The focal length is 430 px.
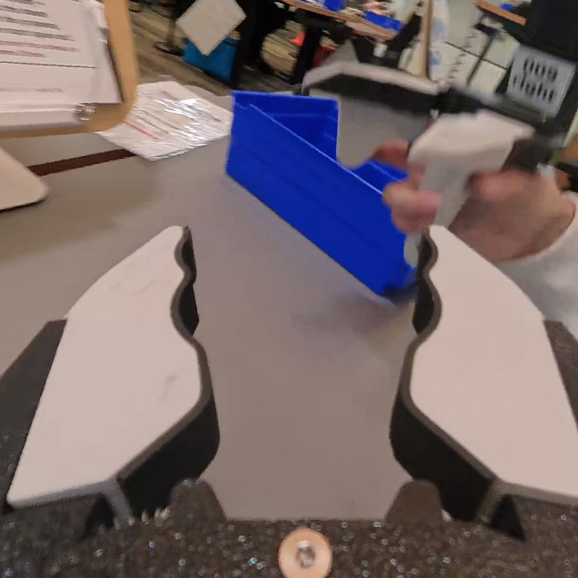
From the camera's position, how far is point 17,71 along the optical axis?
0.293 meters

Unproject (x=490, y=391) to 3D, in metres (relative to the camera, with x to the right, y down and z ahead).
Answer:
(0.035, 0.017, 0.073)

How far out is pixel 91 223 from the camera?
0.395 m

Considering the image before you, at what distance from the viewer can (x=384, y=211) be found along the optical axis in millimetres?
407

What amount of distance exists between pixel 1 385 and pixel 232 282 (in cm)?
31.9

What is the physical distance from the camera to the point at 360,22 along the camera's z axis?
3.750m

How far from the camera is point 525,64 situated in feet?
0.840

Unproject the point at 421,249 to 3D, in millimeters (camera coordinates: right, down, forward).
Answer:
(38, -12, 120)

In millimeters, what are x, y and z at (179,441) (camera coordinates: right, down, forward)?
(-17, 23, 70)

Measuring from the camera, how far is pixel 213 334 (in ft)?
1.116

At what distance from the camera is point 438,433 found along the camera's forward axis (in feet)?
0.220

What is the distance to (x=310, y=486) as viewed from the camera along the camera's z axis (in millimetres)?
271

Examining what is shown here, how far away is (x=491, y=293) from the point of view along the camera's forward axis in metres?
0.094
